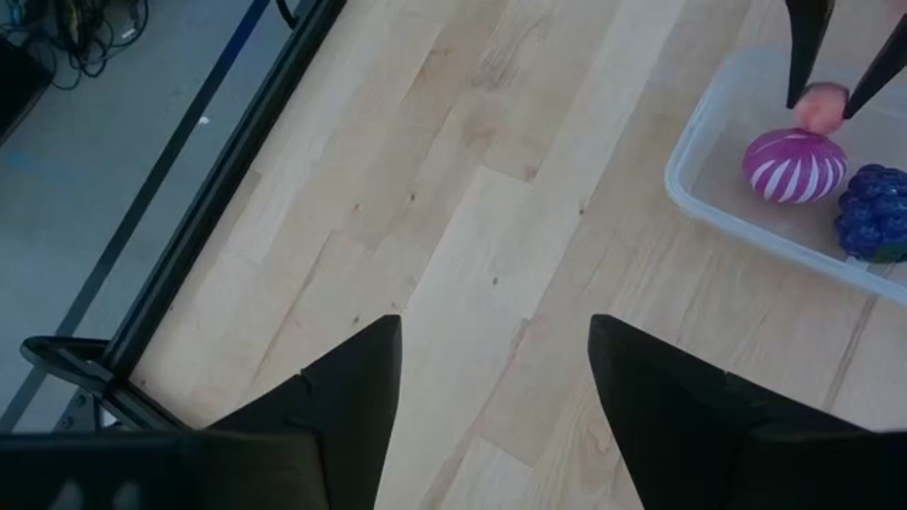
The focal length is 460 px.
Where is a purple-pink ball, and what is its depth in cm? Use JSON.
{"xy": [795, 162], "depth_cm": 27.6}
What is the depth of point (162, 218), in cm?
155.5
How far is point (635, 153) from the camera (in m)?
0.351
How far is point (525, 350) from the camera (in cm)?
33.6
